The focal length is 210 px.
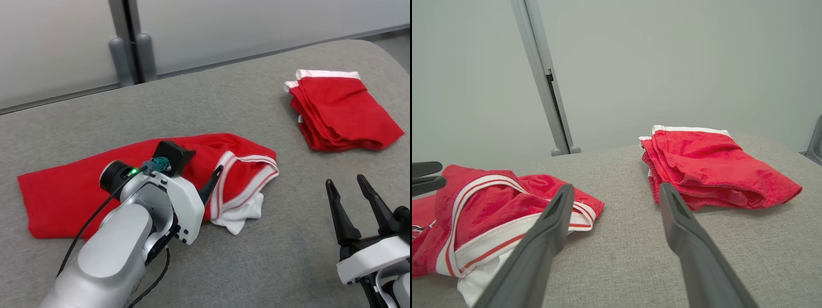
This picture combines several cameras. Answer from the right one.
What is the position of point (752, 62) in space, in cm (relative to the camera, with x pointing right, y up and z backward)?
(42.6, 29.1, -66.4)

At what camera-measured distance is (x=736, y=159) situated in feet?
0.95

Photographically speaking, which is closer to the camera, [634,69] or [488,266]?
[488,266]

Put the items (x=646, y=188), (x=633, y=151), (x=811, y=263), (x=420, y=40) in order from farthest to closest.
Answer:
1. (x=420, y=40)
2. (x=633, y=151)
3. (x=646, y=188)
4. (x=811, y=263)

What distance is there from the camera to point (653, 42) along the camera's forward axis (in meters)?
0.62

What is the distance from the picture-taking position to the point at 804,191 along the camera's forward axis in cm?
24.8

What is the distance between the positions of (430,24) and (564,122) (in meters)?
0.46

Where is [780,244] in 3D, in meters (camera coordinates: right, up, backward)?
(0.150, -0.083, -0.192)

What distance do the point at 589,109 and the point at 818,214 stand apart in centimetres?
61.3

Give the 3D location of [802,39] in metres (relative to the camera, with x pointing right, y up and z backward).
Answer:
(0.575, 0.357, -0.636)

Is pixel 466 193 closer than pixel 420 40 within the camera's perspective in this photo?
Yes

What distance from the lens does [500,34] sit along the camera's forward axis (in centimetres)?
58.7

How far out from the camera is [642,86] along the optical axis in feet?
2.24

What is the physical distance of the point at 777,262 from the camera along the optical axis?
0.18 meters

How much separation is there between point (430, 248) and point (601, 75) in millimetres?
593

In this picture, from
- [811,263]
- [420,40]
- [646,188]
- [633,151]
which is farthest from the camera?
[420,40]

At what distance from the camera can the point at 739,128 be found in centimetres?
77.3

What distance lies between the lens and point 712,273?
6.3 centimetres

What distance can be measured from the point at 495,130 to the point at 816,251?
2.697 ft

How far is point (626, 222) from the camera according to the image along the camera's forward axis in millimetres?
242

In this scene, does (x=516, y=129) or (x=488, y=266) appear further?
(x=516, y=129)

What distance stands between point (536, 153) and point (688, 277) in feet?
2.52

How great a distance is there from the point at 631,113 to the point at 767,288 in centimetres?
61.3
